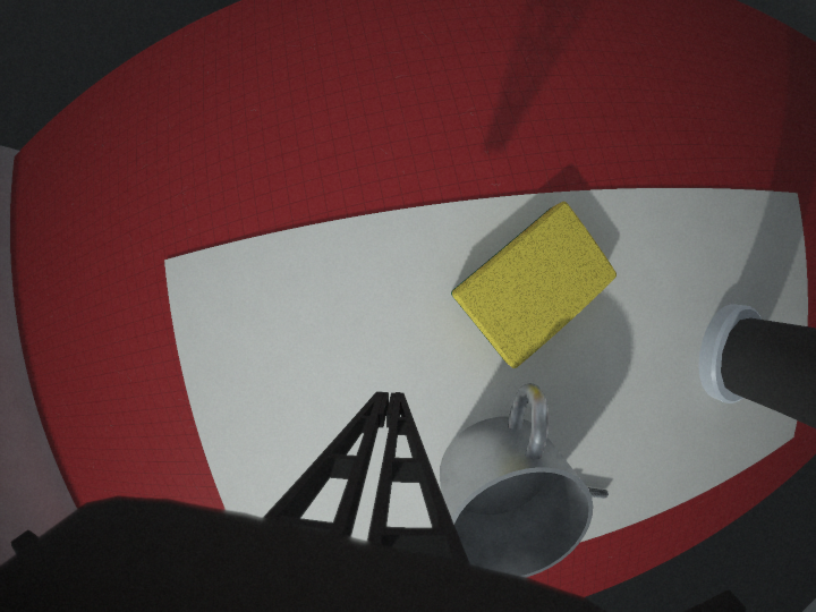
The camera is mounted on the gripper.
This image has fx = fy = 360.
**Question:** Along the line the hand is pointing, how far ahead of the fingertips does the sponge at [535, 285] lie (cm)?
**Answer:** 7.5 cm along the approach axis.

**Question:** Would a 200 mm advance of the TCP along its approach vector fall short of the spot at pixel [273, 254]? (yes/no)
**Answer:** no

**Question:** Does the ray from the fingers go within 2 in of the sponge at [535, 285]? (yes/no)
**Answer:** no

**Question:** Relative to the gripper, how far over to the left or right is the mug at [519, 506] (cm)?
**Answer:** Approximately 9.5 cm right.

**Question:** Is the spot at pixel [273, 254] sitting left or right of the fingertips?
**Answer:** Looks like left.

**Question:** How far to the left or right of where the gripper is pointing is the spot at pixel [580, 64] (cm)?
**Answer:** It comes to 14.9 cm right.

